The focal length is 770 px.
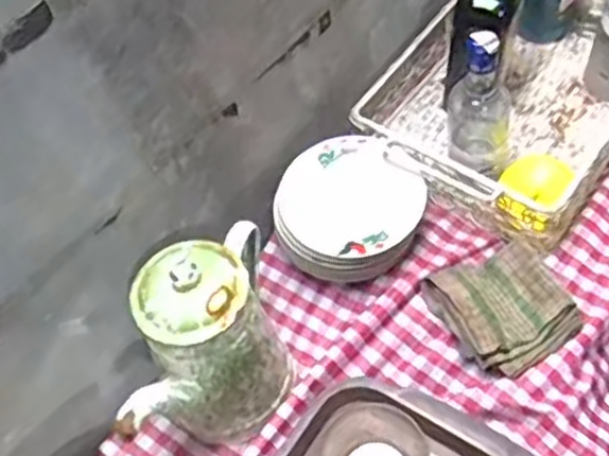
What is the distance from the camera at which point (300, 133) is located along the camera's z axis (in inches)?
32.20

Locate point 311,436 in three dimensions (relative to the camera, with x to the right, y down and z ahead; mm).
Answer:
(8, 204, 756)

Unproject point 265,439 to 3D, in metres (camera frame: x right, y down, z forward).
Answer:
(-0.036, 0.200, 0.736)

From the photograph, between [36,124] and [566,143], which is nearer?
[36,124]

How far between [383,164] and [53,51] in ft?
1.275

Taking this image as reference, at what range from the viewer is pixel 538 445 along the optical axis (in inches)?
28.06

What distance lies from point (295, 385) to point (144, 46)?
35.8cm

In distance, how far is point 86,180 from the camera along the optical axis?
1.974 ft

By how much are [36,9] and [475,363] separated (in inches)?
19.64

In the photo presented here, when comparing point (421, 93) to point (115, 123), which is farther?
point (421, 93)

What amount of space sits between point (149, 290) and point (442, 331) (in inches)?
11.83

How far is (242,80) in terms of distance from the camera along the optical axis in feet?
2.305

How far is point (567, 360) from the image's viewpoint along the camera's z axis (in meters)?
0.732

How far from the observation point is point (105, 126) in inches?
23.09

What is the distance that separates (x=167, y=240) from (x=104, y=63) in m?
0.209

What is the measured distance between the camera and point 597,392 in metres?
0.745

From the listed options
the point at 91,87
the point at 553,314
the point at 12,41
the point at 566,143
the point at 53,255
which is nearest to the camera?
the point at 12,41

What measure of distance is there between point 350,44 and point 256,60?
154 millimetres

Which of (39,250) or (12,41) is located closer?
(12,41)

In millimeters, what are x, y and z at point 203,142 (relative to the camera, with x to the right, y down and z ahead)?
(-91, -77, 697)

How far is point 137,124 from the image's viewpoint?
609mm

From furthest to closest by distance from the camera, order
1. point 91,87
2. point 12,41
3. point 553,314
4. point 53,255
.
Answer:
point 553,314 > point 53,255 > point 91,87 > point 12,41

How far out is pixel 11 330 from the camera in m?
0.618
